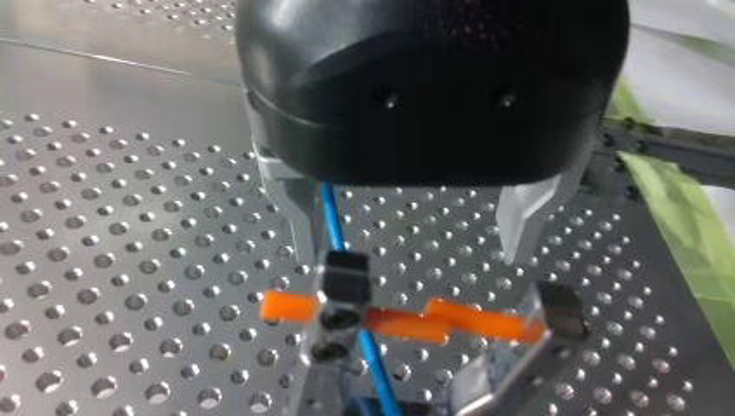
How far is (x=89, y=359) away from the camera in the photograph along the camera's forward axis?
0.702 feet

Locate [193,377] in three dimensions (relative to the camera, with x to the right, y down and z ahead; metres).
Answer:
(-0.074, 0.063, 0.218)

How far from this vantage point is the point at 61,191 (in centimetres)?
26.5

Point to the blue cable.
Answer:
[333,212]

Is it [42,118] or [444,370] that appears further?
[42,118]

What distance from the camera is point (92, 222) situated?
25.7 centimetres

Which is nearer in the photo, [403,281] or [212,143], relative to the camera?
[403,281]

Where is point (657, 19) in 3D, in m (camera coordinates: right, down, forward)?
(0.344, -0.247, 0.638)

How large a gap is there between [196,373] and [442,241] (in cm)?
14.8

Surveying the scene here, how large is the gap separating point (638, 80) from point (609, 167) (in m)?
0.164

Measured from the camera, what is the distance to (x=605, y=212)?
35.2cm

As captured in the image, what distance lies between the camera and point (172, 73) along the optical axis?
1.154ft

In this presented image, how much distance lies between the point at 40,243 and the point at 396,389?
175mm

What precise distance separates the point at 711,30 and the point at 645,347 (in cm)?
57.9

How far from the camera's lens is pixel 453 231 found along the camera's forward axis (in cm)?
30.7

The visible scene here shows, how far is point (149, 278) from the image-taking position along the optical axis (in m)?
0.243

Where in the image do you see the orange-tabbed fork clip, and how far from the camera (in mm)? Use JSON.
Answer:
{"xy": [347, 293], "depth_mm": 55}

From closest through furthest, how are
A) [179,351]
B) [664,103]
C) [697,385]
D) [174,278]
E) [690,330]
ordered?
[179,351] → [174,278] → [697,385] → [690,330] → [664,103]

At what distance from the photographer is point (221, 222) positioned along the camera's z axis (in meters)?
0.274
